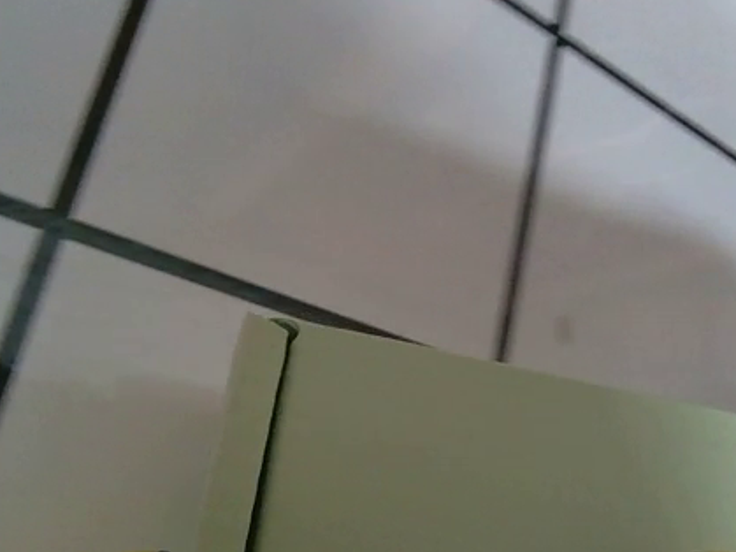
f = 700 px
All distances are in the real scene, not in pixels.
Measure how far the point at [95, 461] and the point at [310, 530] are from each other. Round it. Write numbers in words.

Six centimetres.

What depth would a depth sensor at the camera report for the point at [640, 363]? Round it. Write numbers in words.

Nineteen centimetres.

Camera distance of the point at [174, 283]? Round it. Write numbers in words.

Thirteen centimetres.

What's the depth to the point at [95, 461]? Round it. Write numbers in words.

Twelve centimetres.

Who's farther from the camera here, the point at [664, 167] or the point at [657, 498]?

The point at [664, 167].

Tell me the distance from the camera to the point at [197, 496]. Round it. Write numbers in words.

Thirteen centimetres.

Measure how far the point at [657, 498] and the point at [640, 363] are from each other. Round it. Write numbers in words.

Ten centimetres.

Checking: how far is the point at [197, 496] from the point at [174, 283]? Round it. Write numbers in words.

Four centimetres.

